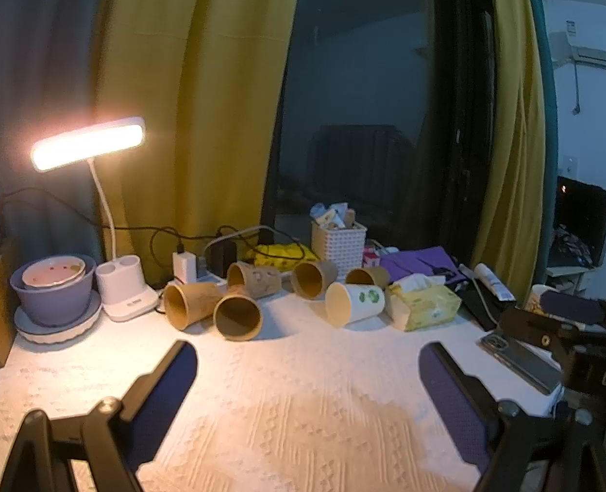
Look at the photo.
camera-to-lit desk lamp near [90, 143] distance ... 28 centimetres
distance the white cup near [354, 303] to the lit desk lamp near [90, 143] ... 44 centimetres
deeper of the spot at [444, 26] and the spot at [504, 65] ... The spot at [444, 26]
the spot at [181, 262] camera distance ... 50 centimetres
